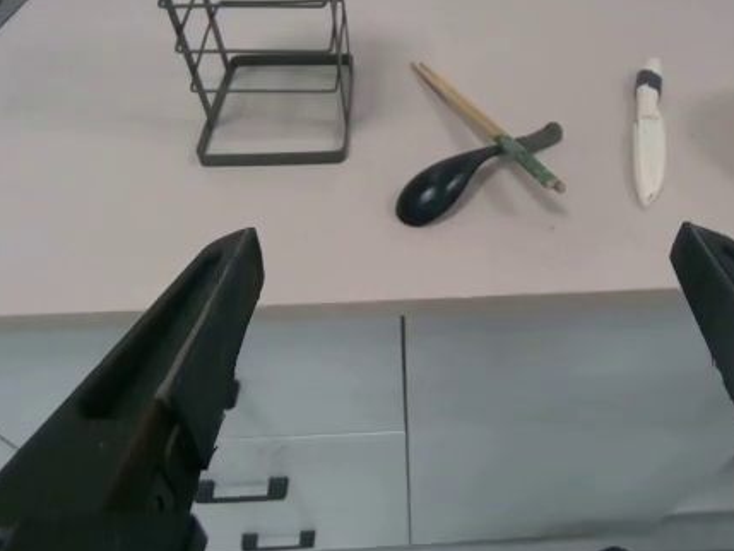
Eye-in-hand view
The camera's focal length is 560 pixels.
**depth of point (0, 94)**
About 0.527m

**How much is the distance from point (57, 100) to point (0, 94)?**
About 0.055m

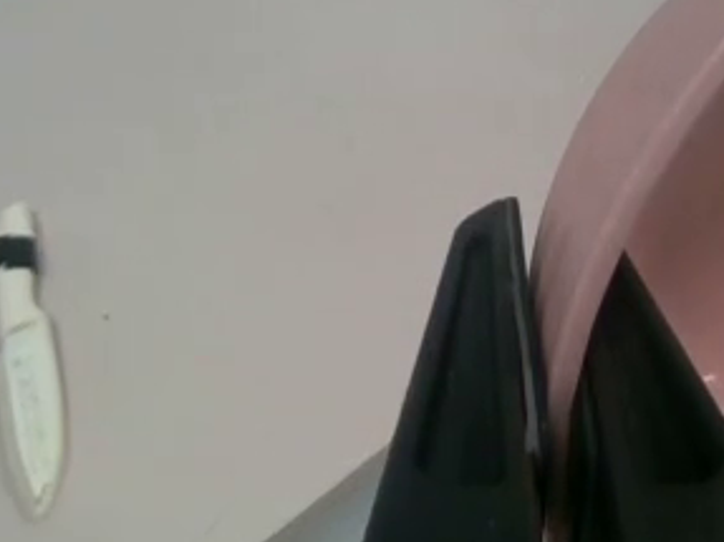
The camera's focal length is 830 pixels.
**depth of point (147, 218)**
About 0.509m

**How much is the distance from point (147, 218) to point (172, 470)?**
About 0.183m

